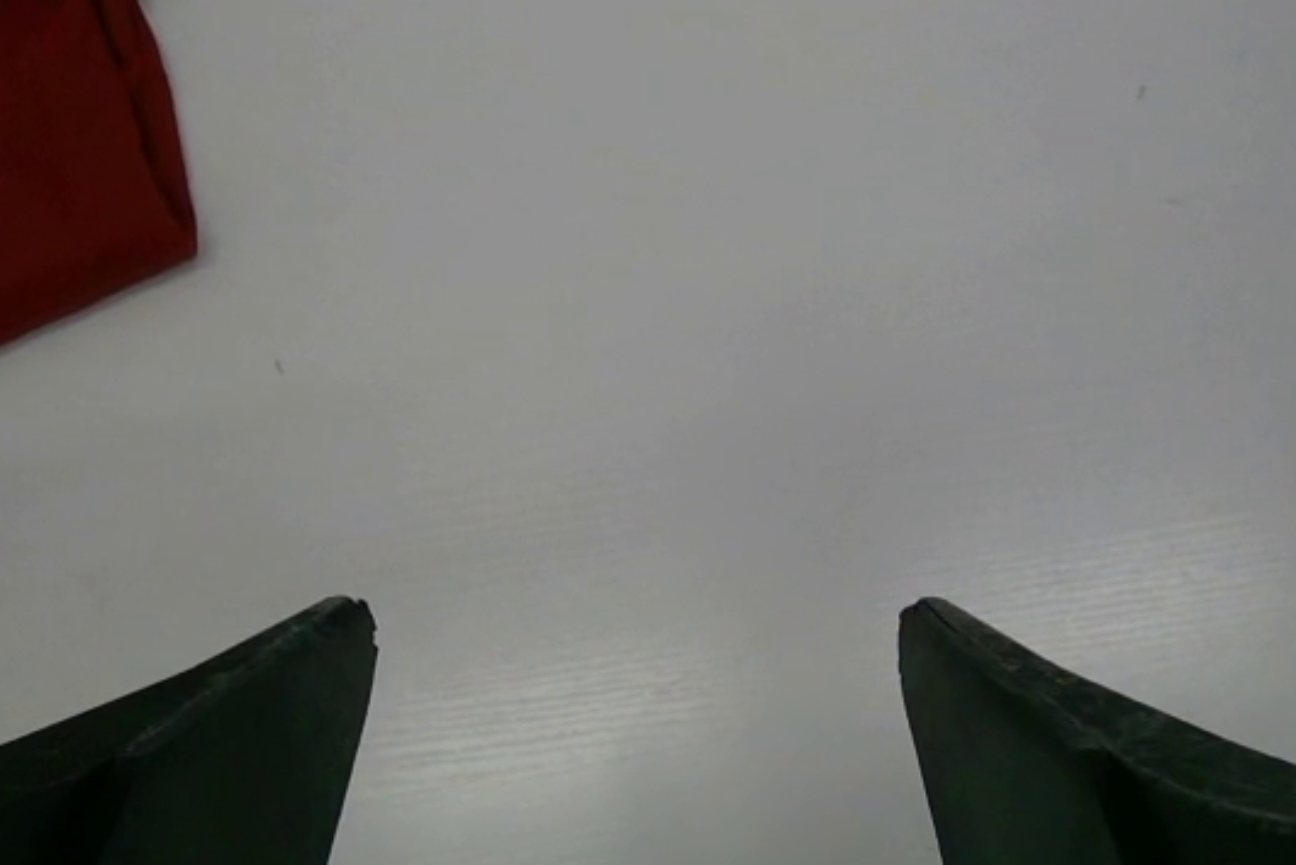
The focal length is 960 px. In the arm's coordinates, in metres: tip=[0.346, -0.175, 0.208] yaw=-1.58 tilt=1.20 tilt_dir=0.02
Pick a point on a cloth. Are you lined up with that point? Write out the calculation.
Cloth: at (35, 157)
Going straight down, the gripper lands at: (694, 728)
Offset right in the image ≈ -0.266 m
Offset up in the image ≈ 0.228 m
Image right, in the arm's axes = (cos(yaw), sin(yaw)) = (cos(-1.58), sin(-1.58)) = (-0.009, -1.000)
Image up, in the arm's axes = (-sin(yaw), cos(yaw)) = (1.000, -0.009)
Move = offset right * image right + offset up * image up = -0.266 * (-0.009, -1.000) + 0.228 * (1.000, -0.009) = (0.230, 0.264) m
Target = tip + move = (0.346, -0.175) + (0.230, 0.264) = (0.576, 0.089) m
Length of the move = sqrt(0.230^2 + 0.264^2) = 0.350 m
Lined up (within 0.02 m)? 0.350 >= 0.02, so no
